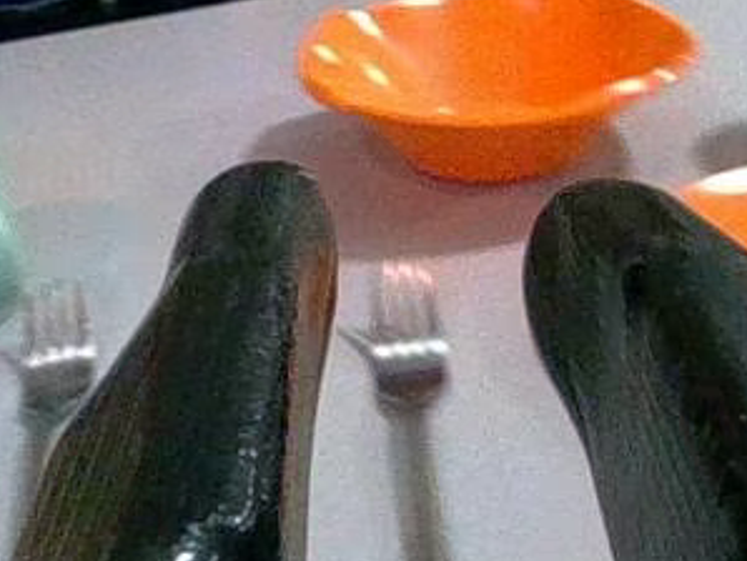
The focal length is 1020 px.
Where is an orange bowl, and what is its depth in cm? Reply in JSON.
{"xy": [490, 81], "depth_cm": 53.3}
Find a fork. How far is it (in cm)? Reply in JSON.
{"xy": [404, 344], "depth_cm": 34.8}
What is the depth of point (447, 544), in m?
0.27
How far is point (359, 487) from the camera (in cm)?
29.7
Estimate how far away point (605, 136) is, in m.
0.49
